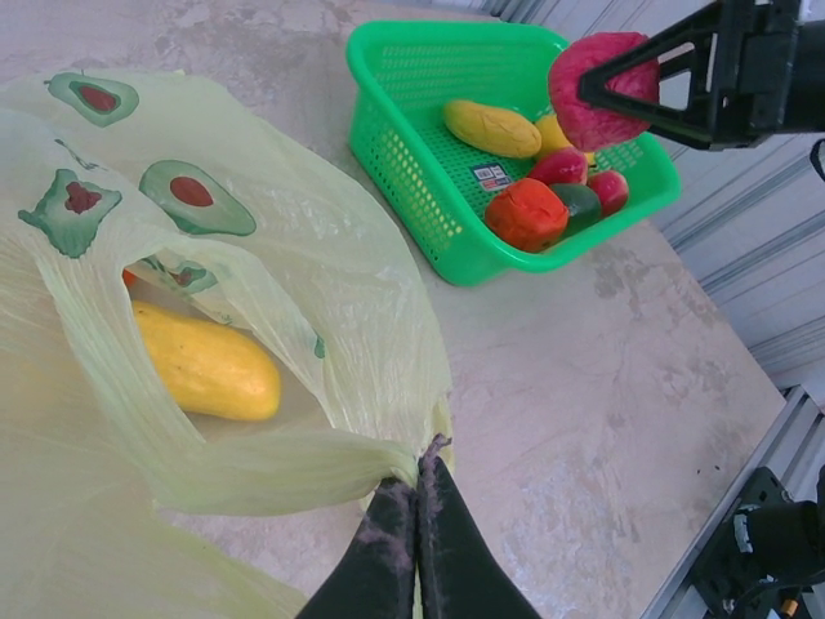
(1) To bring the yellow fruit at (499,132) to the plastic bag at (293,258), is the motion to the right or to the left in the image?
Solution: left
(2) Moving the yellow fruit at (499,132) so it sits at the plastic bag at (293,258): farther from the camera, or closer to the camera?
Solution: closer
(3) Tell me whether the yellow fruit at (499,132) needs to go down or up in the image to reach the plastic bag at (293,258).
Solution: down
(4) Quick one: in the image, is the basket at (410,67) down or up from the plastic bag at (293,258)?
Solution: up
